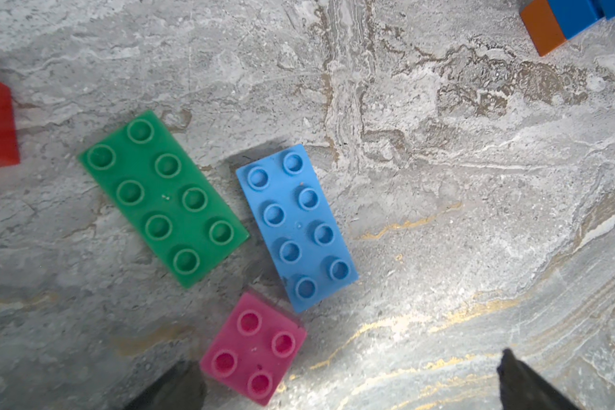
Prompt: Told to pick the object farther left in the photo, which should the robot choose: the green brick seen at x=139, y=164 or the pink square brick seen at x=249, y=356?
(1) the pink square brick
(2) the green brick
Response: (2) the green brick

Prompt: If the pink square brick seen at x=249, y=356 were shoved sideways into the green brick seen at x=139, y=164, which side of the pink square brick seen at x=249, y=356 would take the hit, left or right, as the camera sees it?
(1) left
(2) right
Response: (1) left

